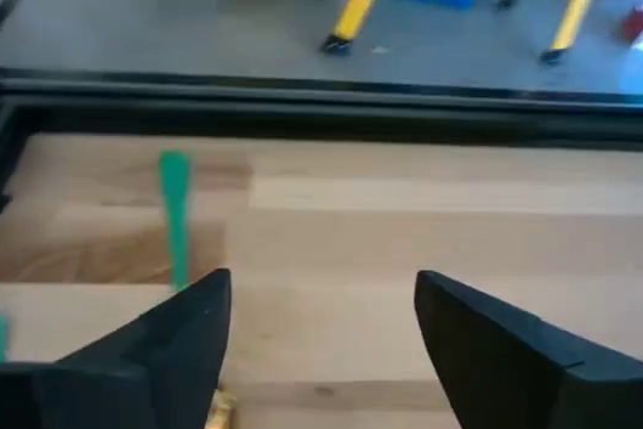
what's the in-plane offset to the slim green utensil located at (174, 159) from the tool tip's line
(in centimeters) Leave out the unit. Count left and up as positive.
7.6, 0.9
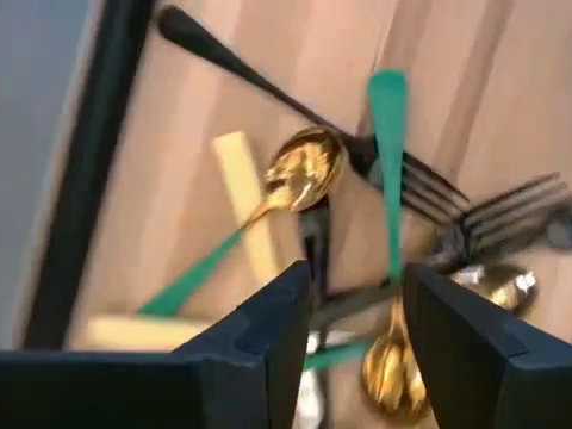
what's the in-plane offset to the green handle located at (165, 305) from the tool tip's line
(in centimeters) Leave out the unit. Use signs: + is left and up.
11.1, -8.3
